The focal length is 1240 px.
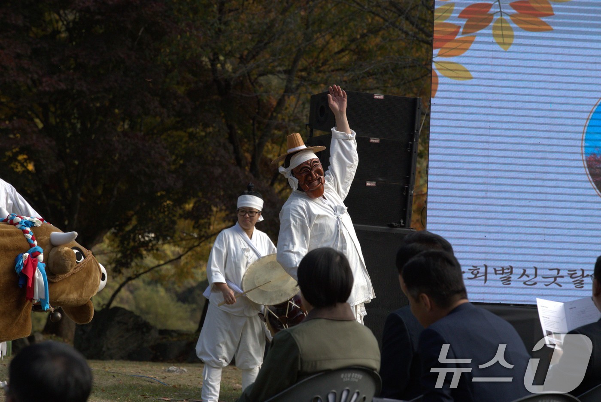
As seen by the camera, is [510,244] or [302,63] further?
[302,63]

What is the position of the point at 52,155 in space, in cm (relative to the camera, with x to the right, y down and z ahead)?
(-314, -57, 1562)

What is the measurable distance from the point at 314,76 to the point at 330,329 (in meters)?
15.0

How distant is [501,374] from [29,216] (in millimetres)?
4845

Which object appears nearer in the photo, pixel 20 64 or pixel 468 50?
pixel 468 50

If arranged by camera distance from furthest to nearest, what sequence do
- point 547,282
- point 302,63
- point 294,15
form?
point 302,63 > point 294,15 > point 547,282

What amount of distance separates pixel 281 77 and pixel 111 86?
402 centimetres

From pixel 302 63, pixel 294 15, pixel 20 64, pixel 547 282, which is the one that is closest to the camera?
pixel 547 282

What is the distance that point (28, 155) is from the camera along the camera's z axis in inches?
618

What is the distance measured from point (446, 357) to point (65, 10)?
15.0 metres

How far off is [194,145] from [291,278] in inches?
381

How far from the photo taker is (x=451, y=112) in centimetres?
1006

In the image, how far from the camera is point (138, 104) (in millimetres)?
16703

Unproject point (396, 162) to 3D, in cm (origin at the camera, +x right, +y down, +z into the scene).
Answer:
(81, -32, 1037)

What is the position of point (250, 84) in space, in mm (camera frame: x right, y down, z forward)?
(-786, -1845, 19594)

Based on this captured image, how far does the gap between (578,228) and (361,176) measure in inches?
71.1

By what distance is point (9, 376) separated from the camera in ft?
9.13

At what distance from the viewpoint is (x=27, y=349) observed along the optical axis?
277cm

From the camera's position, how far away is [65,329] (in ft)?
66.3

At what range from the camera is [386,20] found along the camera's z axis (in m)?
17.4

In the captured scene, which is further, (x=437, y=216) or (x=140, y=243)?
(x=140, y=243)

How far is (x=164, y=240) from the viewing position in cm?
1920

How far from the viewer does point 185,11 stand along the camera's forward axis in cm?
1750
